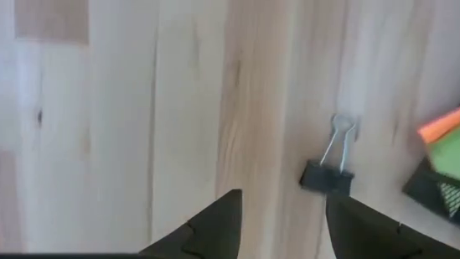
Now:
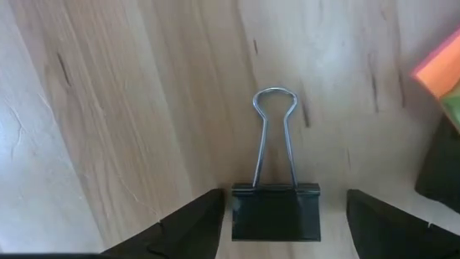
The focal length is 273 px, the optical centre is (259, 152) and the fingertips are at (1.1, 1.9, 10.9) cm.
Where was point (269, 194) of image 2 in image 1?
[326, 170]
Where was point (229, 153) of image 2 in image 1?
[311, 143]
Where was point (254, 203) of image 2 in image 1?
[320, 170]
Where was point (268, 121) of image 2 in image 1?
[337, 132]
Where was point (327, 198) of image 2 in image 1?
[355, 183]
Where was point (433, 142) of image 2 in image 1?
[418, 167]
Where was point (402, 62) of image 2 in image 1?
[413, 122]
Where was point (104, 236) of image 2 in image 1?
[218, 173]
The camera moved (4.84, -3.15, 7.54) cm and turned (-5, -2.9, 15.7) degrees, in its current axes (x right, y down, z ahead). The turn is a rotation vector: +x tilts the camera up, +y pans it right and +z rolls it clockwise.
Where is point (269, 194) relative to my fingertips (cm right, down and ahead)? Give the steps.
Match in image 1: (326, 170)
Lens distortion: small
Without the rotation = (326, 170) rotated by (5, 2.9, -15.7) degrees = (340, 126)
Shift in x = 340 - 269 = 71 px
Pixels from centre = 340 - 259 = 81 px
Depth = (focal length * move right - pixels from centre * move ahead) / shift = (273 * 4.84 - 81 * 7.54) / 71 = (1321.32 - 610.74) / 71 = 710.58 / 71 = 10.0 cm
Right of the camera = (x - centre x) * depth / focal length = (269 - 259) * 10.0 / 273 = 0.4 cm
Down from the camera = (y - centre y) * depth / focal length = (194 - 152) * 10.0 / 273 = 1.5 cm
Offset = (right, down, depth) - fingertips = (0.4, 1.5, 10.0) - (1.1, 1.9, 10.9) = (-0.7, -0.4, -0.9) cm
Would closing now pinch that exact spot? yes
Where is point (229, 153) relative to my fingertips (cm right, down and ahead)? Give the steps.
Match in image 1: (311, 143)
Lens distortion: small
Without the rotation = (311, 143) rotated by (5, 2.9, -15.7) degrees = (318, 103)
Shift in x = 318 - 229 = 89 px
Pixels from centre = 318 - 259 = 59 px
Depth = (focal length * move right - pixels from centre * move ahead) / shift = (273 * 4.84 - 59 * 7.54) / 89 = (1321.32 - 444.86) / 89 = 876.46 / 89 = 9.8 cm
Right of the camera = (x - centre x) * depth / focal length = (229 - 259) * 9.8 / 273 = -1.1 cm
Down from the camera = (y - centre y) * depth / focal length = (153 - 152) * 9.8 / 273 = 0.0 cm
Offset = (right, down, depth) - fingertips = (-1.1, 0.0, 9.8) - (1.1, 1.9, 10.9) = (-2.2, -1.9, -1.1) cm
Would closing now pinch that exact spot? no
